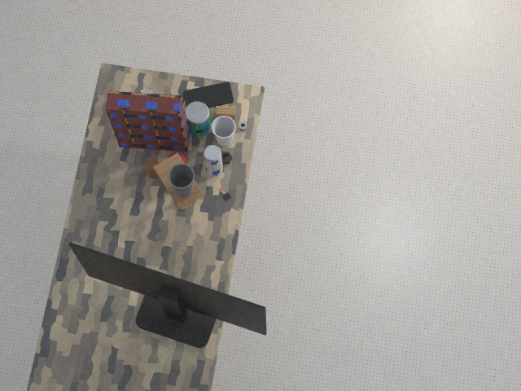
Say the depth of the phone at (210, 94). Use centimetres.
346 centimetres
Measure how far the can at (212, 160) and the phone at (210, 94) are from each other. Use centimetres.
29 centimetres
Looking at this photo, what's the depth of the block at (225, 112)? Use centimetres.
341 centimetres
Distance of the block at (225, 112) relative to the cup at (224, 129)? Use centimetres.
5 centimetres
